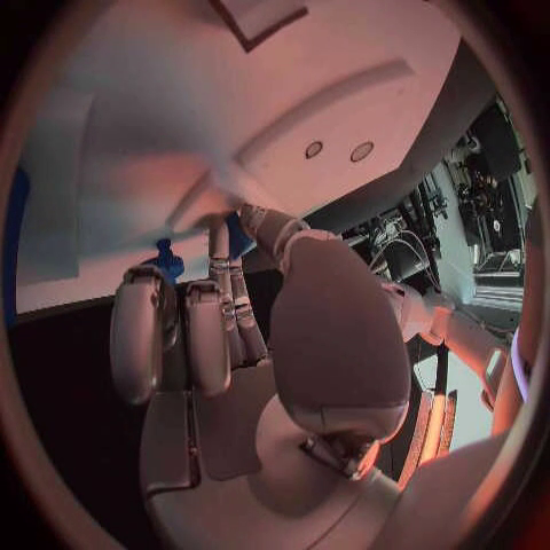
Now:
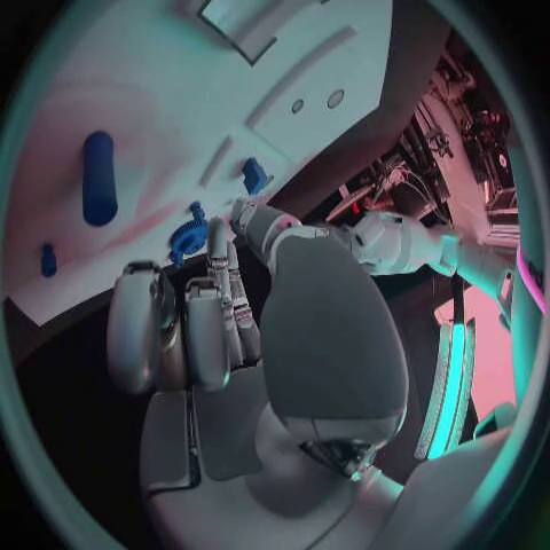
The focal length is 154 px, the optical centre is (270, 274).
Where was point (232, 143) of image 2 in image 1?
[212, 182]
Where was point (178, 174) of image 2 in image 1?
[136, 208]
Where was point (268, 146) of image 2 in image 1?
[265, 191]
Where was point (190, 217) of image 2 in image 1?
[157, 254]
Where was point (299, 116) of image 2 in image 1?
[312, 163]
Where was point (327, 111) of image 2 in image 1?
[346, 164]
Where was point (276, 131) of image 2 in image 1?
[278, 176]
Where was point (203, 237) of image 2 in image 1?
[173, 277]
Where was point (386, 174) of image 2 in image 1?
[382, 228]
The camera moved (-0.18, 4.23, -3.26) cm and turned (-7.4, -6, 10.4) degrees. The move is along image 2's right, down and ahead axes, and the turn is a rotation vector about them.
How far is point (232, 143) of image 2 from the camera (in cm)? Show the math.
Match in image 1: (212, 182)
Lens distortion: too large to triangulate
Estimated depth ≈ 11.4 cm
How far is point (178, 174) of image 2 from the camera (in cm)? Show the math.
Match in image 1: (136, 208)
Lens distortion: too large to triangulate
Estimated depth ≈ 10.9 cm
